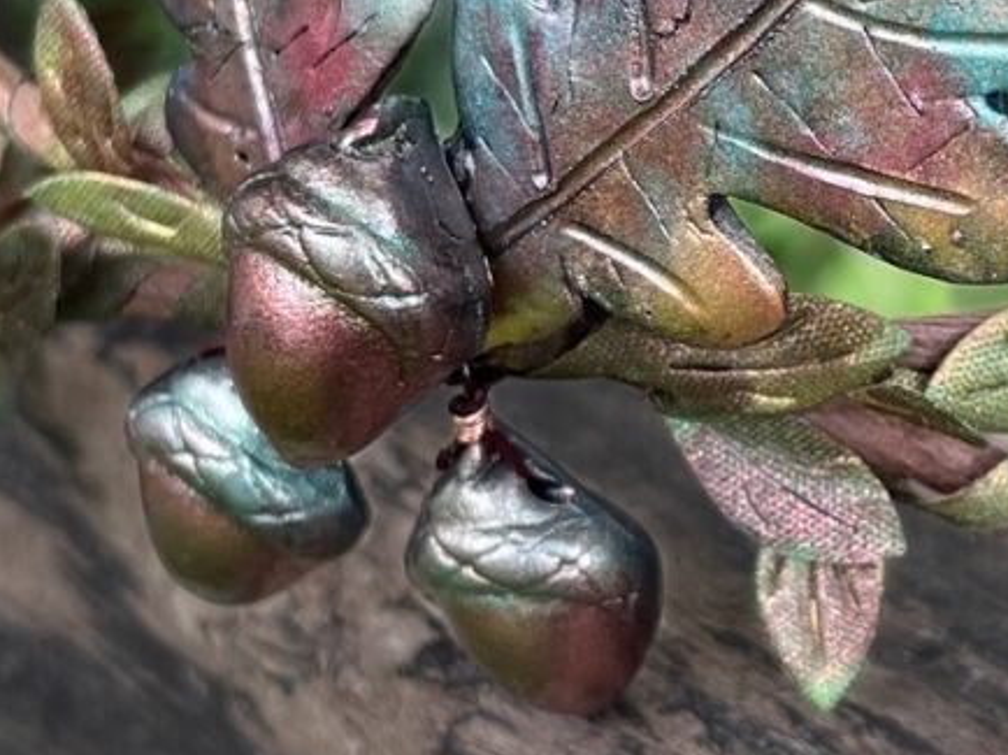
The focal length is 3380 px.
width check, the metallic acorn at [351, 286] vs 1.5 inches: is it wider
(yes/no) no
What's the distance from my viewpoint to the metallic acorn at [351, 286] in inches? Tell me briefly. Approximately 10.3 inches.
